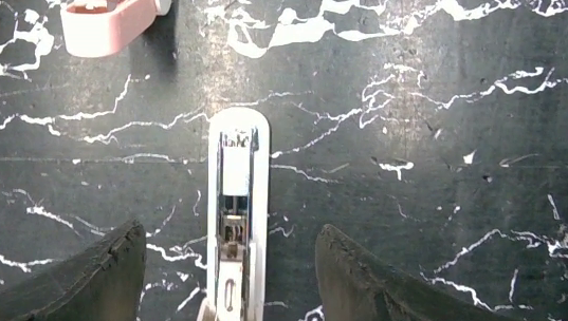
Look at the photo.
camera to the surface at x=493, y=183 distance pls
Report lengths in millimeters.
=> It's about 235 millimeters away.
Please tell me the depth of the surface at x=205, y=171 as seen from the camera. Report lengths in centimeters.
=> Looks like 23.4 centimeters.
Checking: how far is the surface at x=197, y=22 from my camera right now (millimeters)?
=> It's about 229 millimeters away.
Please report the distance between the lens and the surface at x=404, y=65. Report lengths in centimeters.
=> About 23.1 centimeters from the camera.
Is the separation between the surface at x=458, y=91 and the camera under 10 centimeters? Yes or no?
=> No.
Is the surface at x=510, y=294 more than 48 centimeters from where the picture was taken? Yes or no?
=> No.
